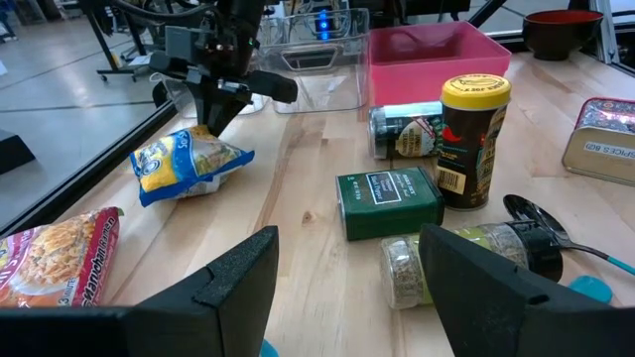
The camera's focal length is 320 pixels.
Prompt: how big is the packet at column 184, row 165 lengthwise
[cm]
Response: 10.6 cm.

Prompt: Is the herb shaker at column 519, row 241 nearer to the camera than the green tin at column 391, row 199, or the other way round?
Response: The herb shaker.

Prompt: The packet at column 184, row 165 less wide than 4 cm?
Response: Nope.

